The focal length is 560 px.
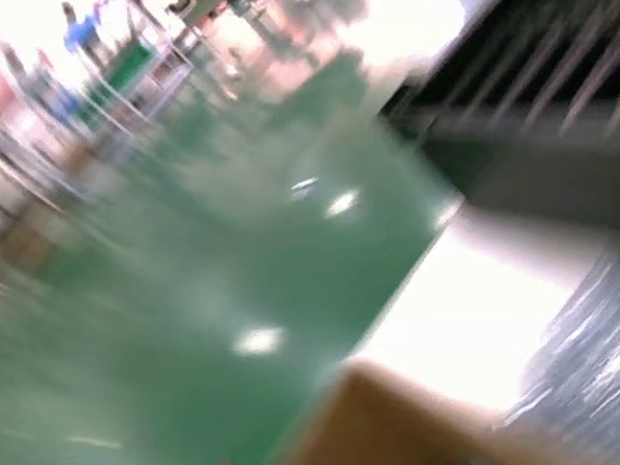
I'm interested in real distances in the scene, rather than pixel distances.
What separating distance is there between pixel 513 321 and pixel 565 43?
0.252 m

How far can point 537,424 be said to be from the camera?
415mm

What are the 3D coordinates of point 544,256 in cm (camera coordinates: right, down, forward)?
(22.3, 2.3, 51.7)

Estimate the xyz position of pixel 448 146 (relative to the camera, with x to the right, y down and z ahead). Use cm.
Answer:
(12.7, -7.8, 50.9)

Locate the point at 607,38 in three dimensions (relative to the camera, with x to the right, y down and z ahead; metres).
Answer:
(0.250, -0.162, 0.463)

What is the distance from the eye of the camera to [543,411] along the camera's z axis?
42.0cm

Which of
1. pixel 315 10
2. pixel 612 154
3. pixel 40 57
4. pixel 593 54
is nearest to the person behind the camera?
pixel 612 154

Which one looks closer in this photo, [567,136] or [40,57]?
[567,136]

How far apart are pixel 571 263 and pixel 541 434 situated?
16.3 centimetres

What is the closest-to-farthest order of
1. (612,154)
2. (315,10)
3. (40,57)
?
(612,154) → (315,10) → (40,57)

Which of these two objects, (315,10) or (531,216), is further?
(315,10)

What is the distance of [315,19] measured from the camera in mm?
4361

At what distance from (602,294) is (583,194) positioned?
0.089 metres

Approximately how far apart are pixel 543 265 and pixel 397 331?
162 mm

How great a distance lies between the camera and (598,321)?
0.439m

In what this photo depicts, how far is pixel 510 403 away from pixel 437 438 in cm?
8.4

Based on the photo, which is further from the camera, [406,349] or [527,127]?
[406,349]

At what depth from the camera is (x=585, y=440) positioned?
38.5cm

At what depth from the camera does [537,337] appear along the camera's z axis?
0.467 m

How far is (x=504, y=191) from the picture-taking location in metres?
0.518

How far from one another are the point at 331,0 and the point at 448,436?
446.8 cm

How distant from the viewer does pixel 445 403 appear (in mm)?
304

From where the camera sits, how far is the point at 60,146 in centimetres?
629.4
